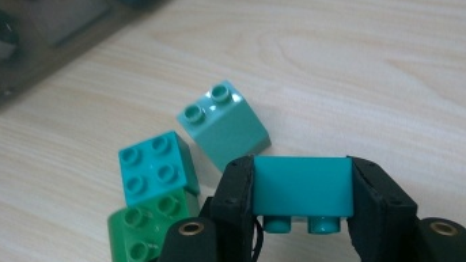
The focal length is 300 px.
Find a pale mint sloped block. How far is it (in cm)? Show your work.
Location: (223, 124)
Opposite edges: (200, 147), (250, 109)
Size in pixels = √((250 - 200)² + (147 - 109)²) = 63 px
Physical size ≈ 3.1 cm
Depth = focal length × physical size / size in pixels = 300 × 3.1 / 63 = 14.8 cm
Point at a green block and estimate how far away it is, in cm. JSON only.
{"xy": [143, 235], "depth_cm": 13.4}
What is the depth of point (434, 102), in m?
0.162
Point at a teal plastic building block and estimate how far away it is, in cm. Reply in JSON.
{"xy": [300, 186], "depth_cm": 9.0}
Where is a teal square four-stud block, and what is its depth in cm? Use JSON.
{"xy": [156, 166], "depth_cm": 14.6}
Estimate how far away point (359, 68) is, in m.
0.175
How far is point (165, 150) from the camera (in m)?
0.146
